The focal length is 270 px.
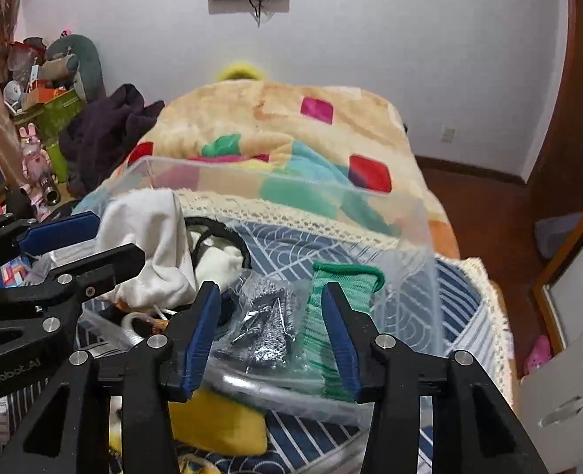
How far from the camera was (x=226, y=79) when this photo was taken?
4.102 feet

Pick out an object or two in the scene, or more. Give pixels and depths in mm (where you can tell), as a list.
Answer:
- green sock [318, 319]
- white cloth [153, 249]: 171 mm
- yellow plush toy [219, 421]: 106 mm
- clear plastic box [259, 171]
- plastic bag [268, 320]: 152 mm
- dark garment [109, 129]: 538 mm

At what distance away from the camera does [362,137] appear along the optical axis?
60.5 centimetres

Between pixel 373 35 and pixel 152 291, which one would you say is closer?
pixel 152 291

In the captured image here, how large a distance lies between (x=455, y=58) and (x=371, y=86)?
568mm

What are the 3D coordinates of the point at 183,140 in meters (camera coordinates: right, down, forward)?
(-0.241, -0.218, 0.554)

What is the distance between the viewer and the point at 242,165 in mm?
354

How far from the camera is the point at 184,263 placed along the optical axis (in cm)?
18.3

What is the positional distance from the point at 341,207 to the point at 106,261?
8.68 inches

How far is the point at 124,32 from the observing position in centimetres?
99.8

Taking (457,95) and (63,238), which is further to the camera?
(457,95)

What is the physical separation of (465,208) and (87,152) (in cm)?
176.3

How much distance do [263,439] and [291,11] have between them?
150.2cm

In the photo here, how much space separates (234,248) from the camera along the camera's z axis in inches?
8.70

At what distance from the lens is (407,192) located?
464 millimetres

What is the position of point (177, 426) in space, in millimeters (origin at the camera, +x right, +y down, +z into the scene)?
(-51, 92, 99)

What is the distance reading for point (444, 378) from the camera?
66 mm

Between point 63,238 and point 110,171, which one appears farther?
point 110,171
